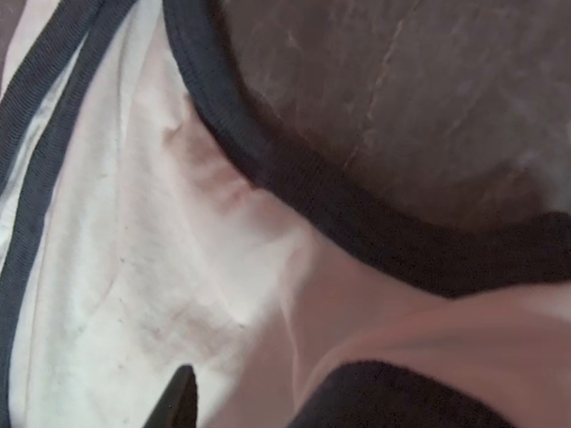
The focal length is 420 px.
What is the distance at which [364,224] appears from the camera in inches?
4.93

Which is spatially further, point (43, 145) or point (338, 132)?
point (43, 145)

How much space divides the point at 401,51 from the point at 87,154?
119 mm

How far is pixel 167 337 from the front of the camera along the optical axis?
15.4 cm

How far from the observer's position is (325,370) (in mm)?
123

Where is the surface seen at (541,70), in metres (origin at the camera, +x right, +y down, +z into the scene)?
(0.065, -0.035, 0.108)

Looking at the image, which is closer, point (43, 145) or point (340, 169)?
point (340, 169)

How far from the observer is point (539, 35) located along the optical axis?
0.348 feet

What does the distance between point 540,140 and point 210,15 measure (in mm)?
105

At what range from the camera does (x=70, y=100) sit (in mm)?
155

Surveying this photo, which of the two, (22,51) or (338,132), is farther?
(22,51)

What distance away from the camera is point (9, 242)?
7.20 inches

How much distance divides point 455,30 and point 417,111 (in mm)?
22

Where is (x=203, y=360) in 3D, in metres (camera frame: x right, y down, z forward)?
(-0.029, 0.046, 0.150)

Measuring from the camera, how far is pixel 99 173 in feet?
0.513

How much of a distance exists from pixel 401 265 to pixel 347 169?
30mm

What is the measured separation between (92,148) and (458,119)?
128 millimetres

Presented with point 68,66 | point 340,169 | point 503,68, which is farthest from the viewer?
point 68,66

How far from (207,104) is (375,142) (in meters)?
0.057

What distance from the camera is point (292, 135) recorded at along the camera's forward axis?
0.134m

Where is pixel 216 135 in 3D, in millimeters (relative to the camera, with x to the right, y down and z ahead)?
(-24, -26, 139)

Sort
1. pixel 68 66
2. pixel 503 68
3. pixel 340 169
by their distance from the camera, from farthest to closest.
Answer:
pixel 68 66
pixel 340 169
pixel 503 68

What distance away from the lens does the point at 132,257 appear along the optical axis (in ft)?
0.507
